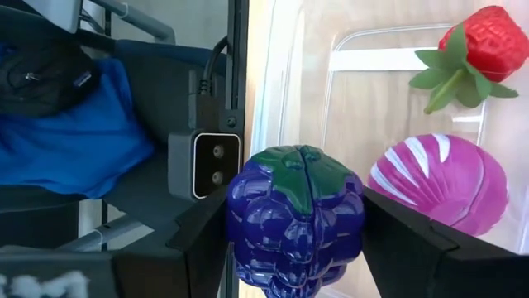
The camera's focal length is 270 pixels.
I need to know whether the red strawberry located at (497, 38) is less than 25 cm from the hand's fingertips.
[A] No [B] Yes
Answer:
[B] Yes
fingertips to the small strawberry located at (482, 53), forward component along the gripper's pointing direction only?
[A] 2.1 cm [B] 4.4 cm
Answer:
[A] 2.1 cm
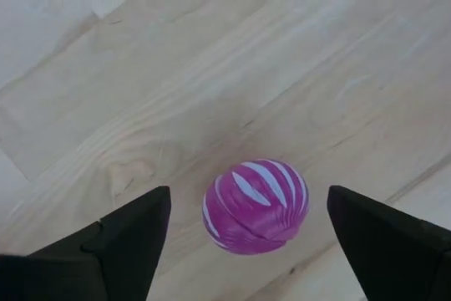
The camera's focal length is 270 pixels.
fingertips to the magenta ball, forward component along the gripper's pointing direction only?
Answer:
0.8 cm
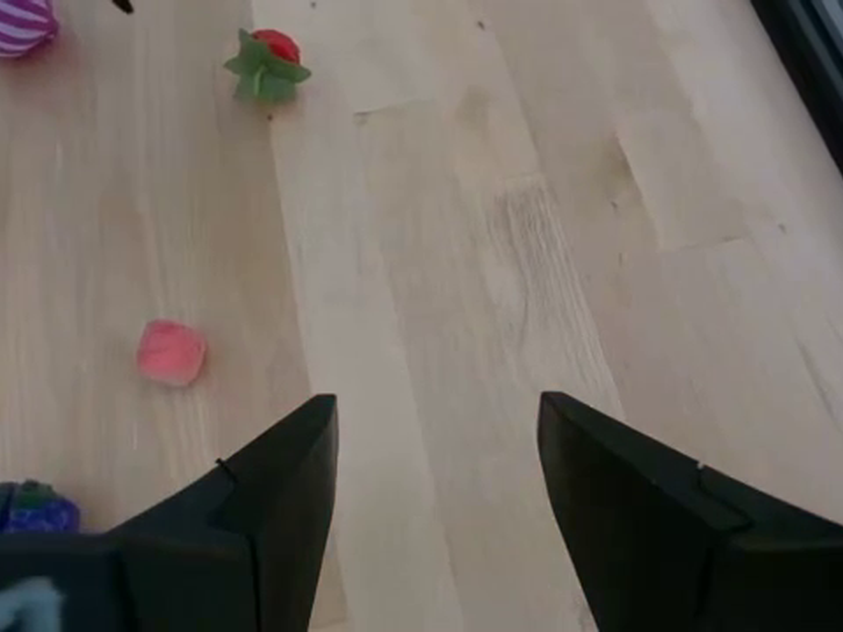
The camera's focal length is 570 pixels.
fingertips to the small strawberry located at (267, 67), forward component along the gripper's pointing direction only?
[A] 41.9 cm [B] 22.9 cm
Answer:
[B] 22.9 cm
